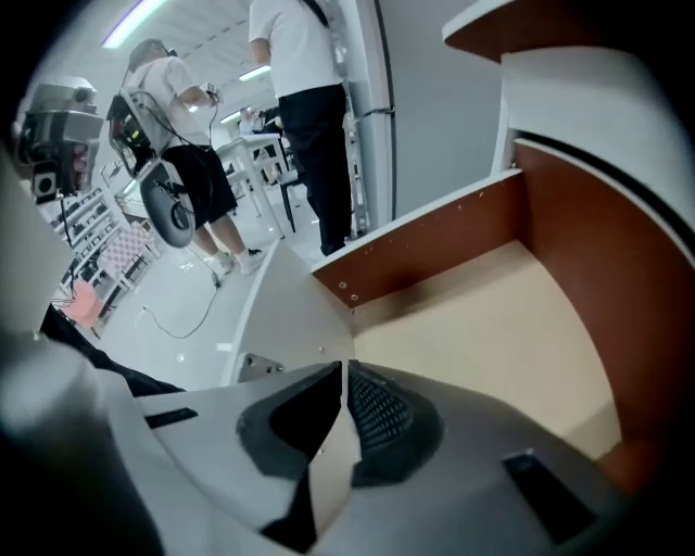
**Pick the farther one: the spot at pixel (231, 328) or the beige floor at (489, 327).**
the spot at pixel (231, 328)

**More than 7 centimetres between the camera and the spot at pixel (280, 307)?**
yep

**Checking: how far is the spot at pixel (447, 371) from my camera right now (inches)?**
5 inches

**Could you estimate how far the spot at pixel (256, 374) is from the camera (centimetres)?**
9 centimetres

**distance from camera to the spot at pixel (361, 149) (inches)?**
24 inches

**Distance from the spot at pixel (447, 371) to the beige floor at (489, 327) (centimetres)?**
6 centimetres

